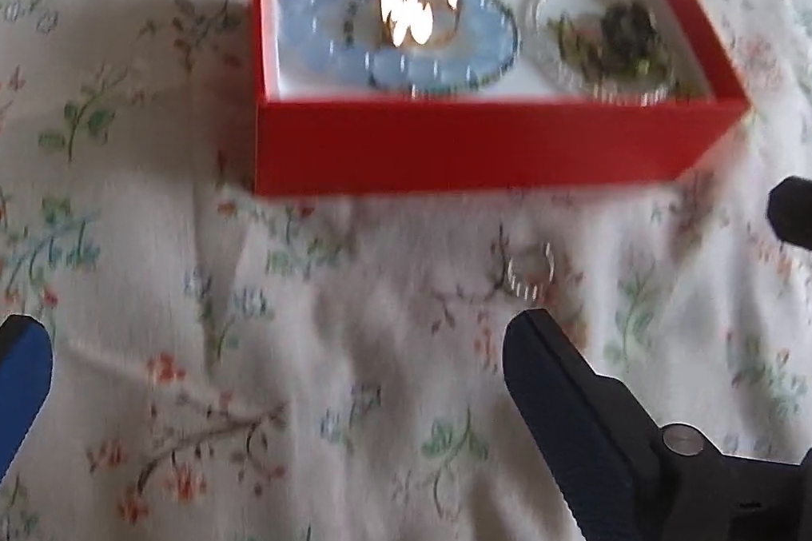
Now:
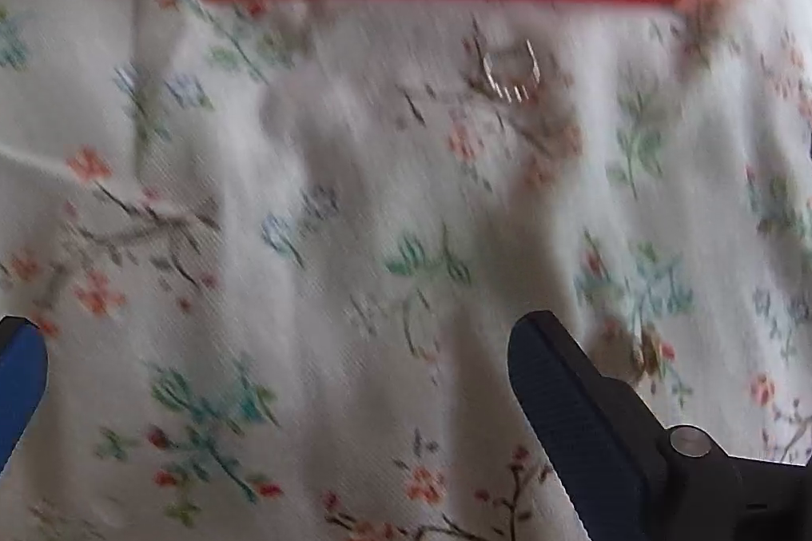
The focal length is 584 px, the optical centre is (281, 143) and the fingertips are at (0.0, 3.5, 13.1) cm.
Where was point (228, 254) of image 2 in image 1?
[292, 448]
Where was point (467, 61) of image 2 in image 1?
[493, 262]
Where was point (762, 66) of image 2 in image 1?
[748, 234]
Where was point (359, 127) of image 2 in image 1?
[400, 332]
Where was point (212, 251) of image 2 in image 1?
[280, 448]
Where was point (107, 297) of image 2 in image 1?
[191, 485]
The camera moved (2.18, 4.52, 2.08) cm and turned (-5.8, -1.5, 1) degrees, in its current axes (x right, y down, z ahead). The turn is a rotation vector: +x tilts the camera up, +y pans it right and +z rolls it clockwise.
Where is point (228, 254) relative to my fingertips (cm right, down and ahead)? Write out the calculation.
Same point in image 1: (292, 448)
Lens distortion: too large to triangulate
Estimated depth ≈ 14.2 cm
Right of the camera = (x − centre x) × depth ÷ focal length = (228 − 281) × 14.2 ÷ 584 = -1.3 cm
Down from the camera = (y − centre y) × depth ÷ focal length = (254 − 143) × 14.2 ÷ 584 = 2.7 cm
From the fingertips = (right, down, depth) − fingertips = (-1.3, 2.7, 14.2) − (0.0, 3.5, 13.1) = (-1.3, -0.8, 1.1) cm
Between the fingers? maybe
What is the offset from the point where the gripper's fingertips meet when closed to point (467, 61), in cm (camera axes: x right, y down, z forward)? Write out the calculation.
Same point in image 1: (493, 262)
Lens distortion: too large to triangulate
Estimated depth ≈ 16.8 cm
Right of the camera ≈ 5.6 cm
Down from the camera ≈ -2.5 cm
From the fingertips = (right, down, depth) − fingertips = (5.6, -2.5, 16.8) − (0.0, 3.5, 13.1) = (5.6, -6.0, 3.7) cm
Between the fingers? no
